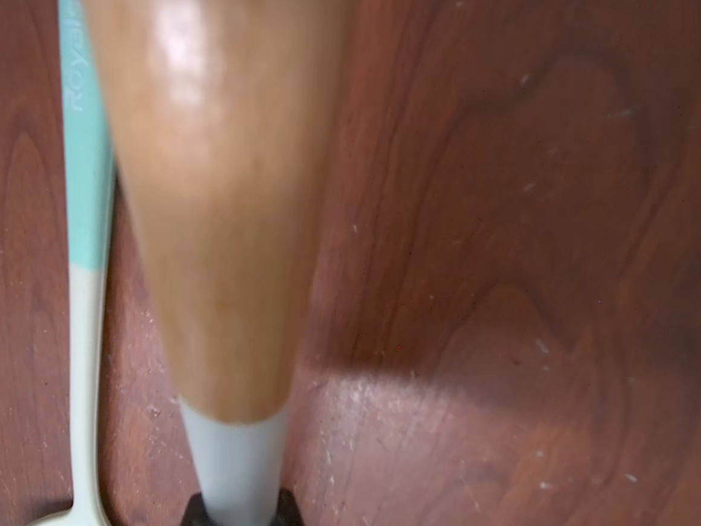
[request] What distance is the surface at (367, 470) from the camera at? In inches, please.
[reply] I'd estimate 4.9 inches.
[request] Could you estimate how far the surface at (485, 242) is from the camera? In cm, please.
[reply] 10.3 centimeters.
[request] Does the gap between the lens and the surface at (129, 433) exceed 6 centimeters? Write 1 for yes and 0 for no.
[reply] 1
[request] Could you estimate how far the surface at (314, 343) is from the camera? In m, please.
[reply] Estimated at 0.116 meters.
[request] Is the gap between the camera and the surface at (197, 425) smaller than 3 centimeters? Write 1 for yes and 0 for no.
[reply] 0
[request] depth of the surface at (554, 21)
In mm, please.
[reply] Its depth is about 91 millimeters.
